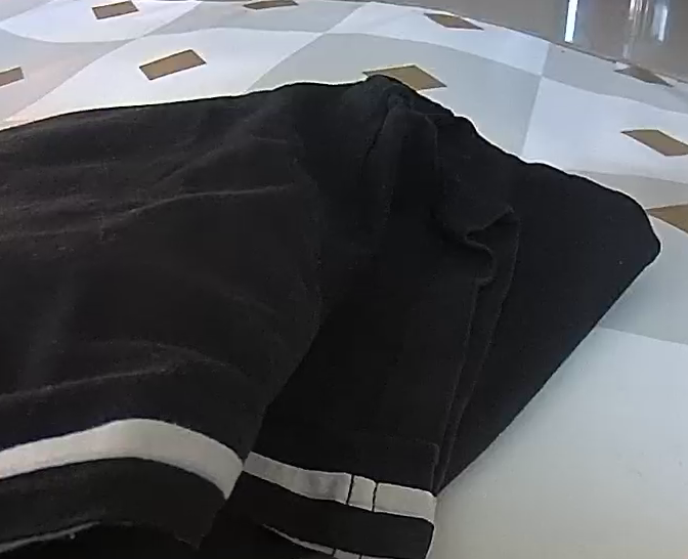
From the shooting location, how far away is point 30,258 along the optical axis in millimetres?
137

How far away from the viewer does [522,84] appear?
0.528 meters

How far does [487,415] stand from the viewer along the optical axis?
7.54 inches

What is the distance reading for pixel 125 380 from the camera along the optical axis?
10.9 centimetres

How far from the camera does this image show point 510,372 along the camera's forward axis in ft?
0.662

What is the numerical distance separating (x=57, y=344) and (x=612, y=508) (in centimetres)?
13.1

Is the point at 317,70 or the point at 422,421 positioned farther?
the point at 317,70

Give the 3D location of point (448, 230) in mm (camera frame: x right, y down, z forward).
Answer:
(32, -15, 232)

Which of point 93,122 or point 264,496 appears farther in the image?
point 93,122

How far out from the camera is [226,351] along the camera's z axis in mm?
126

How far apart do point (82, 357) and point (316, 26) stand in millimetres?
540

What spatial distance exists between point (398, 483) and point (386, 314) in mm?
56

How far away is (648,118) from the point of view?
1.673 feet

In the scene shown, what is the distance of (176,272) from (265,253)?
0.025 meters

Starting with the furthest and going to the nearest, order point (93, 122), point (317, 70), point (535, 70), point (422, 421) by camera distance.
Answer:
point (535, 70), point (317, 70), point (93, 122), point (422, 421)

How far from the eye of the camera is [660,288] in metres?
0.248

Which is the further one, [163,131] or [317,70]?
[317,70]

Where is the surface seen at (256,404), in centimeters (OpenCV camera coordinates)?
(-1.5, 2.1, 12.5)

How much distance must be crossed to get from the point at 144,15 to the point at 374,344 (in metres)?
0.630

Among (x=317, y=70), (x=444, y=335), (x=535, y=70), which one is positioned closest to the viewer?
(x=444, y=335)

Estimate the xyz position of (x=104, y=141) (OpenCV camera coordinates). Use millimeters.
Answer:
(-68, -41, 209)

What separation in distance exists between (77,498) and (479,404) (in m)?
0.122

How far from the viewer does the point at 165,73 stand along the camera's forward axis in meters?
0.523
